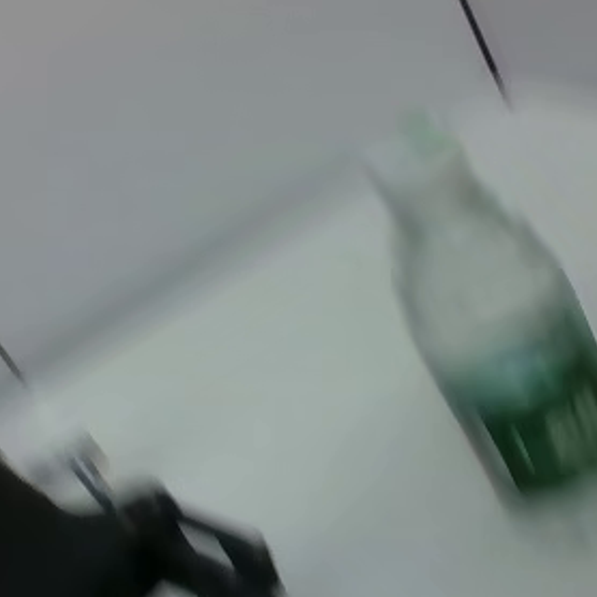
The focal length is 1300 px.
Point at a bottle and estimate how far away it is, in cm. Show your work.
Pixel: (490, 306)
Edges: (426, 359), (570, 287)
Apparent size = sqrt((570 - 426)**2 + (359 - 287)**2) = 161 px
Actual size ~ 5.7 cm
Distance from the camera = focal length * actual size / apparent size = 1300 * 5.7 / 161 = 46.0 cm
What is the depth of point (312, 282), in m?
0.810
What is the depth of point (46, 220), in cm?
87.3
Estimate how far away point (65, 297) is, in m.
0.894
